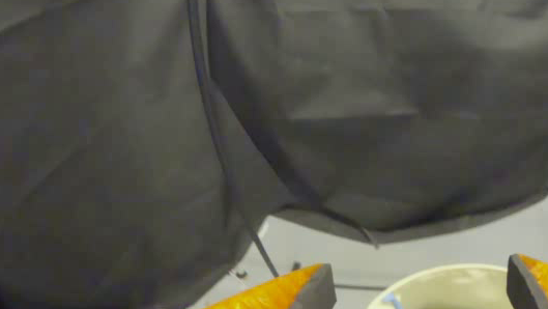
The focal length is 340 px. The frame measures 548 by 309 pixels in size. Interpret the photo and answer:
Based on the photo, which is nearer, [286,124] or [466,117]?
[466,117]

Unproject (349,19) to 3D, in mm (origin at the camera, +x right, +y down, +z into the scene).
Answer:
(203, -451, 881)

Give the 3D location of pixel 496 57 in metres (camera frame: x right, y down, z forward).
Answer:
(0.653, -0.324, 0.778)

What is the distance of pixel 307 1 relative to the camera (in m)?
0.893

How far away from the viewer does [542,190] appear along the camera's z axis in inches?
41.28

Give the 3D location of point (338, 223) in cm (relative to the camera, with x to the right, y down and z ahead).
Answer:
(23.1, 30.5, 125.2)

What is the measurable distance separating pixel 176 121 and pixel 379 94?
0.644m

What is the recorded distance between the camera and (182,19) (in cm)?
92.8

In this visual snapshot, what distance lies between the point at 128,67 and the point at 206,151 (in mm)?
409

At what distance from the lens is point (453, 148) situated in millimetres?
976

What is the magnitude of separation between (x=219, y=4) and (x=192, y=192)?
681 millimetres

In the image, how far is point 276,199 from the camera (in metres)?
1.316

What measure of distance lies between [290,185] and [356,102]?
465mm

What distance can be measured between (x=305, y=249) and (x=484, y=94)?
34.82 inches

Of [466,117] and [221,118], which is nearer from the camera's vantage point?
[466,117]

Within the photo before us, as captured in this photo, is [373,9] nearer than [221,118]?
Yes

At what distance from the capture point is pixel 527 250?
92.1 centimetres

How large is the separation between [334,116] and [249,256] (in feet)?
2.312

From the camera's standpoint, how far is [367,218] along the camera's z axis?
1181mm

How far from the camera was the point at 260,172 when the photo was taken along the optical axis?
124.9 centimetres

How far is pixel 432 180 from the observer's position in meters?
1.059
